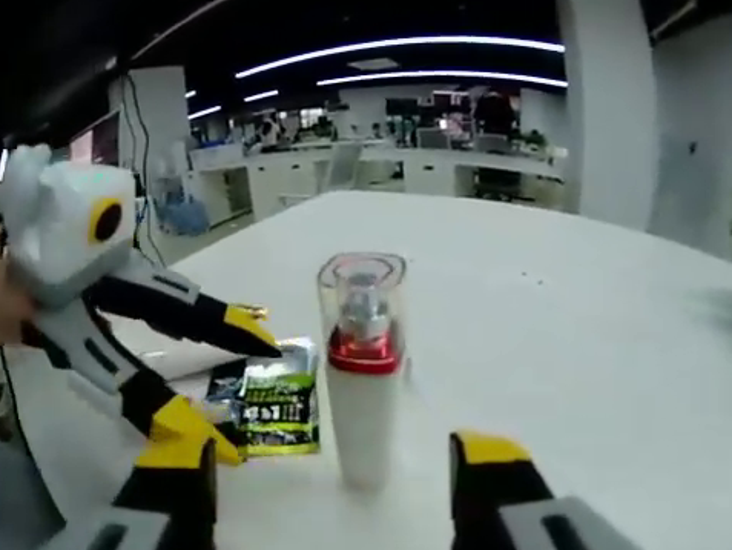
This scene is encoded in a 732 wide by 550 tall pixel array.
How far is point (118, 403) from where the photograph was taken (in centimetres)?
10.9

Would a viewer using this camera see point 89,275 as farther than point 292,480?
No

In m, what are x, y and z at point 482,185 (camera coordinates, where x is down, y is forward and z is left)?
(-0.896, 2.978, -1.169)

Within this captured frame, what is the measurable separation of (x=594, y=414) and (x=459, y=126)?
4.772 metres

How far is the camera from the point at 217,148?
10.521ft

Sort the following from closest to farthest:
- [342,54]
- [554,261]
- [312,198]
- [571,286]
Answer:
[571,286] < [554,261] < [312,198] < [342,54]

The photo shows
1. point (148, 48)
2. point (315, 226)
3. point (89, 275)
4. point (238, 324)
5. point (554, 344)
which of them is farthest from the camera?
point (148, 48)

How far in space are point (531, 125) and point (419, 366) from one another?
5.612 m

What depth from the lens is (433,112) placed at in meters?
4.436

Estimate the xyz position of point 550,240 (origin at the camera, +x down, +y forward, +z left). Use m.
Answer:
(-0.084, 0.656, -0.427)

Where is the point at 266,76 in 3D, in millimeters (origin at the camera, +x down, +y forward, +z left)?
(-3475, 4605, 1612)

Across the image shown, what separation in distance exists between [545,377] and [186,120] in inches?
203.20

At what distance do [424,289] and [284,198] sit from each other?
1.775m

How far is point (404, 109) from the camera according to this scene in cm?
462.7

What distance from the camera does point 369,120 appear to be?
5.063m

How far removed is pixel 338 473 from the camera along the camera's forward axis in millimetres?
208

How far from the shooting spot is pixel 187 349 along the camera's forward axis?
30.7cm

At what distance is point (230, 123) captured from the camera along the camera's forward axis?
4.703 m

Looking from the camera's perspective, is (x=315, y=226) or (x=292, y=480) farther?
(x=315, y=226)

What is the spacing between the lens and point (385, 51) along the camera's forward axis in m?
4.432

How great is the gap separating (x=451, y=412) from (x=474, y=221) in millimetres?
605

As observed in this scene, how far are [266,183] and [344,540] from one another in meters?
2.969
